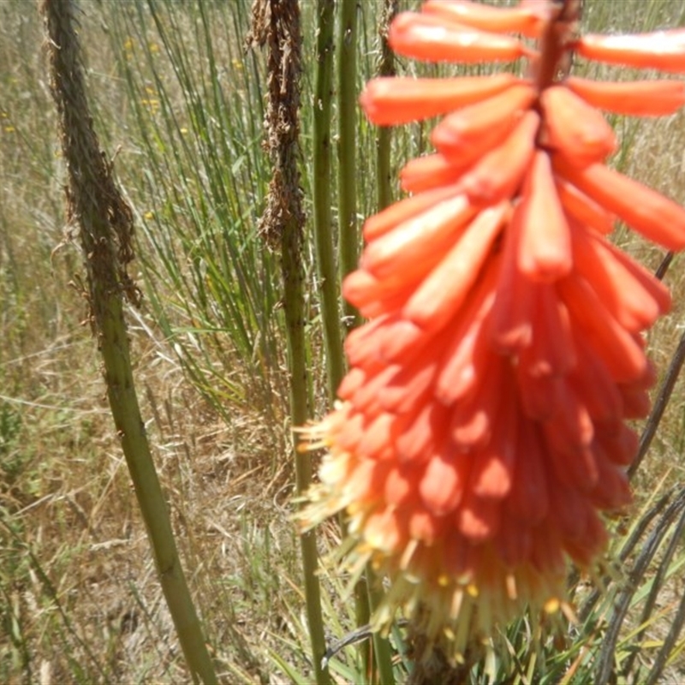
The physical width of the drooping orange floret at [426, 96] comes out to 0.7cm.
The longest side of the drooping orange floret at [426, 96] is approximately 3.1cm.
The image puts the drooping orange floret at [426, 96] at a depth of 23.8cm.
